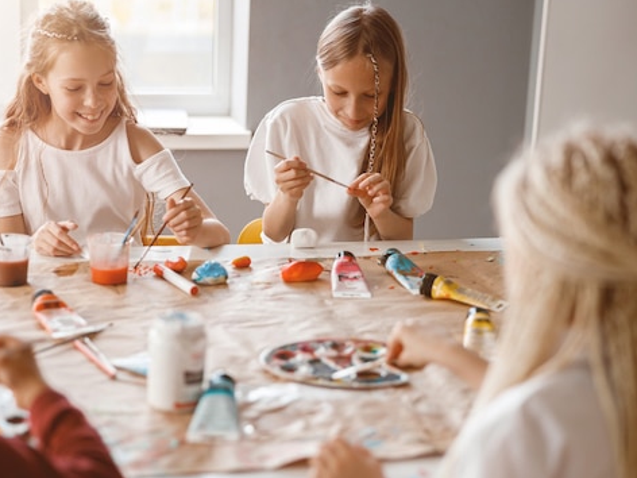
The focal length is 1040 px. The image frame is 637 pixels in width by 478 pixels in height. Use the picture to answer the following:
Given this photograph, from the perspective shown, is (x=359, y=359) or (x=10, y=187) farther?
(x=10, y=187)

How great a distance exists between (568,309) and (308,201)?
4.79 ft

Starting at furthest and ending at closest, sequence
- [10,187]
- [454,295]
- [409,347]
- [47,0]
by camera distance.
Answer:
1. [47,0]
2. [10,187]
3. [454,295]
4. [409,347]

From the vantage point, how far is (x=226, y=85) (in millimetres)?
3621

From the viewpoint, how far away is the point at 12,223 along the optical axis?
2.17 meters

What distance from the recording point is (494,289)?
6.26 feet

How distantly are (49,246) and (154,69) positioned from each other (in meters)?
1.72

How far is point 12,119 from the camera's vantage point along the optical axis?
89.2 inches

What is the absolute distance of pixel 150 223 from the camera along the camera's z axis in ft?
7.88

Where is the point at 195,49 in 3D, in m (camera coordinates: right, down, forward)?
(-0.43, -0.66, 3.61)

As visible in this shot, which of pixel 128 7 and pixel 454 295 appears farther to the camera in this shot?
pixel 128 7

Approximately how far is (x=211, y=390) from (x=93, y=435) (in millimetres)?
229

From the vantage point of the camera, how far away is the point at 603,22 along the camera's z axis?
3222mm

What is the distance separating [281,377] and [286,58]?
2.03 metres

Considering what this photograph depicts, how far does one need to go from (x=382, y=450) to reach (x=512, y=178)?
39 centimetres

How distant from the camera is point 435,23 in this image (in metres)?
3.45

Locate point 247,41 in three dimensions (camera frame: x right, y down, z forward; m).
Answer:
(-0.23, -0.63, 3.31)

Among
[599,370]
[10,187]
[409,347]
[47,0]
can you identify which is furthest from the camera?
[47,0]

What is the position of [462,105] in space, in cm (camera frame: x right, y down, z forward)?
(49, -45, 355)

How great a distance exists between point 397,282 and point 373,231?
48 cm

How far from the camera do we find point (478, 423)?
3.41 feet

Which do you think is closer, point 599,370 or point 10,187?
point 599,370

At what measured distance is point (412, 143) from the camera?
95.2 inches
